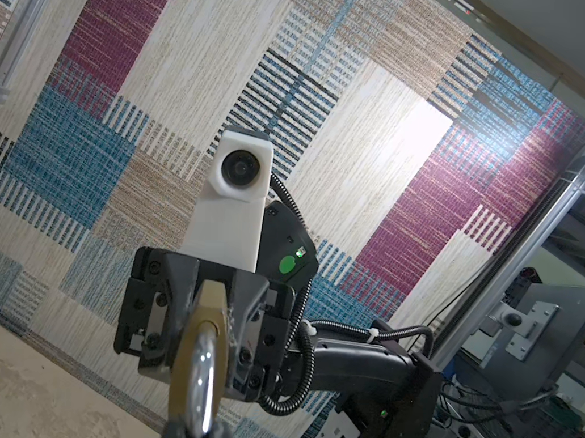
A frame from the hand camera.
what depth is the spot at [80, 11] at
Approx. 64.7 cm.

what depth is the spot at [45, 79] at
Approx. 65.3 cm.

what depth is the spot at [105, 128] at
Approx. 68.8 cm.

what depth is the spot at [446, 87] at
Approx. 79.2 cm.

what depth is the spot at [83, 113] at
Approx. 67.6 cm.

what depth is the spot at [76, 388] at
Approx. 66.7 cm.

